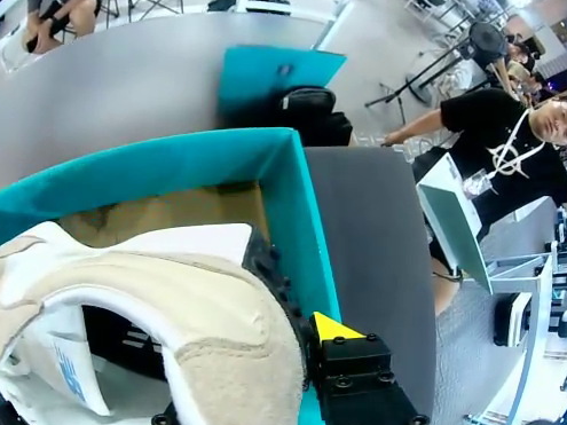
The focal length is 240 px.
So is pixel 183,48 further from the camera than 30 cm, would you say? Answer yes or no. Yes.
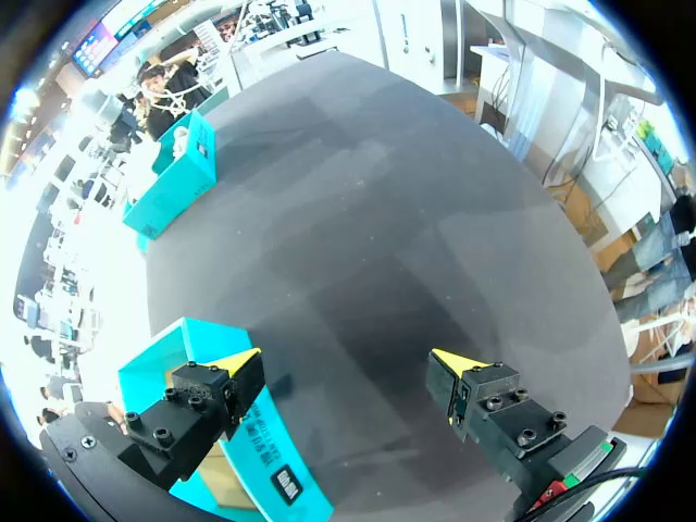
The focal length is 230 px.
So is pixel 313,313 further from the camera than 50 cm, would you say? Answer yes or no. No.
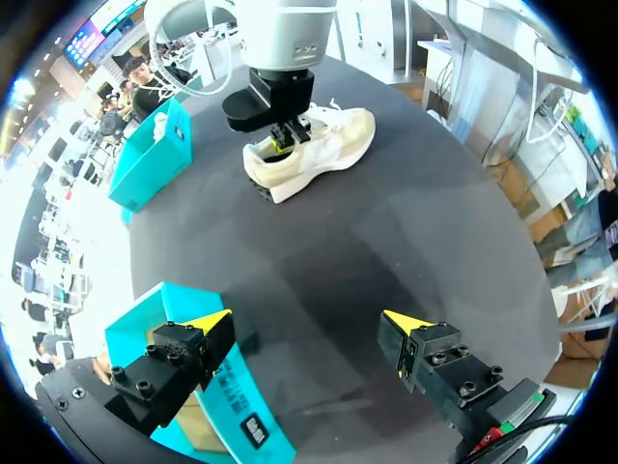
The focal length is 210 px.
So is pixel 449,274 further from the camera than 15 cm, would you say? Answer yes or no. Yes.
